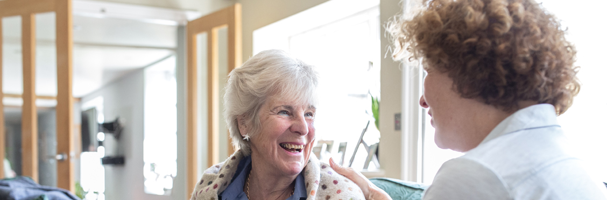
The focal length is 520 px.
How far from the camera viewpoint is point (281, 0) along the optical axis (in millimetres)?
4139

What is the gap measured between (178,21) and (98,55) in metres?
1.54

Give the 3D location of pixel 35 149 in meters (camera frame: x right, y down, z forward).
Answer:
(-2.09, 0.39, 4.05)

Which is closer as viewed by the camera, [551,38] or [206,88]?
[551,38]

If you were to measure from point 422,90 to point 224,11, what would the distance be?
206 cm

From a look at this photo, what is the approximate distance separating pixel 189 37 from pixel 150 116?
160 centimetres

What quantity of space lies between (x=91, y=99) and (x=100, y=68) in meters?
0.53

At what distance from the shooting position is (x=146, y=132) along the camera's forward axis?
234 inches

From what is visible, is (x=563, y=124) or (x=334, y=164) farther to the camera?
(x=563, y=124)

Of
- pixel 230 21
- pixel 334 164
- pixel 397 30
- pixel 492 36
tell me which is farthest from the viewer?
pixel 230 21

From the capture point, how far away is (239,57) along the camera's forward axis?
4.11m

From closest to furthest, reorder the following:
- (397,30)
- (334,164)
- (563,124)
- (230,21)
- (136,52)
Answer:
1. (397,30)
2. (334,164)
3. (563,124)
4. (230,21)
5. (136,52)

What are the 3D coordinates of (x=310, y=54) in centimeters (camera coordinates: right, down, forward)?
(6, -38, 435)

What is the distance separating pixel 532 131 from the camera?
29.5 inches

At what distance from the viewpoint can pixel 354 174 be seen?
4.70 ft

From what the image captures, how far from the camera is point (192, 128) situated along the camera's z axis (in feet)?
15.1

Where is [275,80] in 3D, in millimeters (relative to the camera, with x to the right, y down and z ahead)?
(-85, -58, 1557)

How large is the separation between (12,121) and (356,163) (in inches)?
107

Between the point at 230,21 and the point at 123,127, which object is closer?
the point at 230,21

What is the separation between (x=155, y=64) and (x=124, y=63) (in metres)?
0.81

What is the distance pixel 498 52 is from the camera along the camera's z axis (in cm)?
76

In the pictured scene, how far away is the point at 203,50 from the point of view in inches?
186

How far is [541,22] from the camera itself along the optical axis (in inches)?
31.0
